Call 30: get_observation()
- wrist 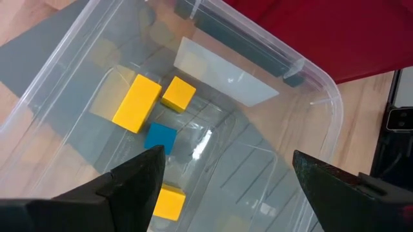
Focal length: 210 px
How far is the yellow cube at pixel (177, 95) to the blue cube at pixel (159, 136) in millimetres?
56
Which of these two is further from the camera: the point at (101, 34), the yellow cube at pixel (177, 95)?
yellow cube at pixel (177, 95)
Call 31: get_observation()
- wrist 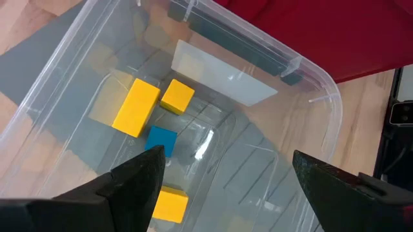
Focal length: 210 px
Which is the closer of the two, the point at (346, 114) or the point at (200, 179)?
point at (200, 179)
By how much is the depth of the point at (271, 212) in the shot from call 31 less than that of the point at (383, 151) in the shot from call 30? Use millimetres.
72
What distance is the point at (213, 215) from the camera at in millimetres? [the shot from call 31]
282
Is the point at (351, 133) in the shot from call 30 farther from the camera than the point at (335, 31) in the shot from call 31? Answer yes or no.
yes
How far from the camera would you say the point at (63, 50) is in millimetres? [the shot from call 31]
116
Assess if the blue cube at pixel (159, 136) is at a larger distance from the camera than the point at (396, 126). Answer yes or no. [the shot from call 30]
no
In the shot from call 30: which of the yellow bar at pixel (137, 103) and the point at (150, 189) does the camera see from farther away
yellow bar at pixel (137, 103)
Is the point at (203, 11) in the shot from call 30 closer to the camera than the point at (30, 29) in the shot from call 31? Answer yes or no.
yes
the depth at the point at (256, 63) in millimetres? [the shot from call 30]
181
